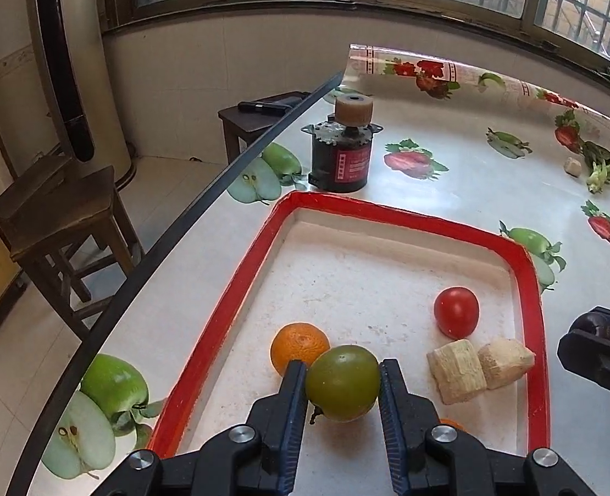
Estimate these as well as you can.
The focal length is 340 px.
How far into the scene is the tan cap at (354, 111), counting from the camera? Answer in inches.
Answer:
Roughly 10.9 in
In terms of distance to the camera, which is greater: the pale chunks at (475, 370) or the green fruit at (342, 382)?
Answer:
The pale chunks
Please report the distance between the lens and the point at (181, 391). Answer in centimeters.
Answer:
Roughly 16.3 cm
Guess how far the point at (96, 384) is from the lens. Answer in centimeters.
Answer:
Roughly 17.0 cm
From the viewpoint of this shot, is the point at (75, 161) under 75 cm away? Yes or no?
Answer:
No
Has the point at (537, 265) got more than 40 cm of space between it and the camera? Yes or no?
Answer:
No
